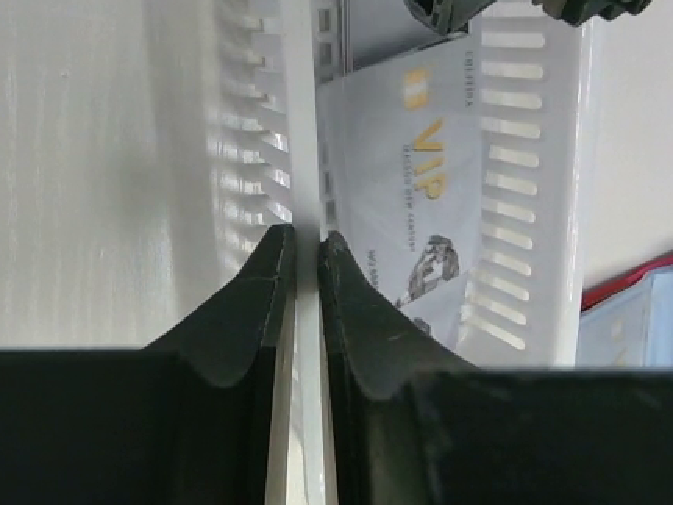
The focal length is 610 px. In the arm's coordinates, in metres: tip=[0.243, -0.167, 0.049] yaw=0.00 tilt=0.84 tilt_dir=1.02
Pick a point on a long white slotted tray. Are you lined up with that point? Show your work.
Long white slotted tray: pixel (522, 311)
Going straight down, the gripper lands at: (242, 214)
Error right in the picture ≈ 0.102 m
Error up in the picture ≈ -0.046 m
Picture right, in the arm's axes = (cos(yaw), sin(yaw)) = (cos(0.00), sin(0.00)) = (1.000, 0.000)
Picture up, in the arm's axes = (-sin(yaw), cos(yaw)) = (0.000, 1.000)
Move = error right × picture right + error up × picture up = 0.102 × (1.000, 0.000) + (-0.046) × (0.000, 1.000) = (0.102, -0.046) m
Goal = tip + move = (0.243, -0.167) + (0.102, -0.046) = (0.345, -0.213) m
Distance to move = √(0.102² + (-0.046)²) = 0.112 m
Lined up (within 0.02 m)? 0.112 ≥ 0.02, so no
